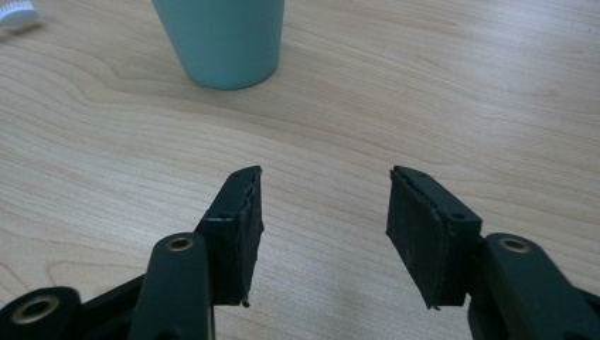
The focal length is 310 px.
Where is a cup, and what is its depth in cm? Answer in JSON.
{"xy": [224, 31], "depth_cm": 16.7}
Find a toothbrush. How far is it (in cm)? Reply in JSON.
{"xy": [19, 16], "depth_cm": 22.3}
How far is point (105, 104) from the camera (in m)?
0.195
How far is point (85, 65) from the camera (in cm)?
21.4
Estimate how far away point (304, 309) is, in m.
0.132
